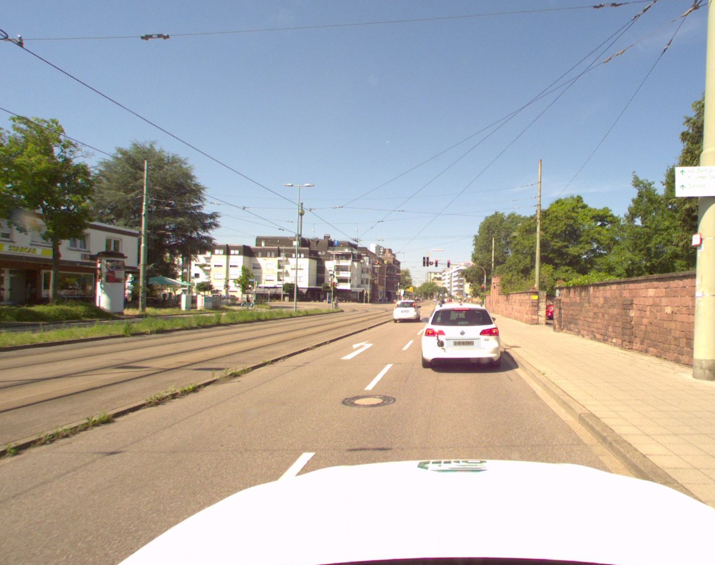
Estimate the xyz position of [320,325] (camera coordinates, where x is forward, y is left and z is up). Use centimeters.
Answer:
(2498, 182, -243)

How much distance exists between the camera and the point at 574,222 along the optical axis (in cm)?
4430

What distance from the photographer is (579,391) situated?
5.77m

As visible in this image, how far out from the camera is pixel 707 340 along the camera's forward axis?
6774mm

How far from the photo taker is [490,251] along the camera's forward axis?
60526 millimetres

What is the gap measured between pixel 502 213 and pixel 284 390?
57237 mm

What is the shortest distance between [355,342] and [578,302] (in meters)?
8.63

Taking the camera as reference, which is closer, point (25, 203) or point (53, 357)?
point (53, 357)

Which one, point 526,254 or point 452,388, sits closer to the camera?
point 452,388

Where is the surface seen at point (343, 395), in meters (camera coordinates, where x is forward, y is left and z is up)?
(7.10, 0.16, -1.82)

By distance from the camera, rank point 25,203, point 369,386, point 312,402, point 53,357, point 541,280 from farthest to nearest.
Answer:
point 541,280 → point 25,203 → point 53,357 → point 369,386 → point 312,402

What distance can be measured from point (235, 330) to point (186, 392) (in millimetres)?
13255

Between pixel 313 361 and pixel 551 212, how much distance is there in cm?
4197

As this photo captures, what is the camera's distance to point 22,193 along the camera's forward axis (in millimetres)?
25061

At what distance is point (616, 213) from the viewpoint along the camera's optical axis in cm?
4649

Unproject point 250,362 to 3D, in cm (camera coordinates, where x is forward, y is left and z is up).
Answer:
(1101, 243, -192)

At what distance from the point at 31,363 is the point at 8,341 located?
3.28 m

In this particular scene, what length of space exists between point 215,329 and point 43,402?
544 inches

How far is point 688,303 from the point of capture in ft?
22.3

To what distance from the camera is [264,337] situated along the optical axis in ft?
56.9

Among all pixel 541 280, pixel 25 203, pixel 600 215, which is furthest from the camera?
pixel 600 215

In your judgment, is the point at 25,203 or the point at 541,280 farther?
the point at 541,280

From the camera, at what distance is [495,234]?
184 feet
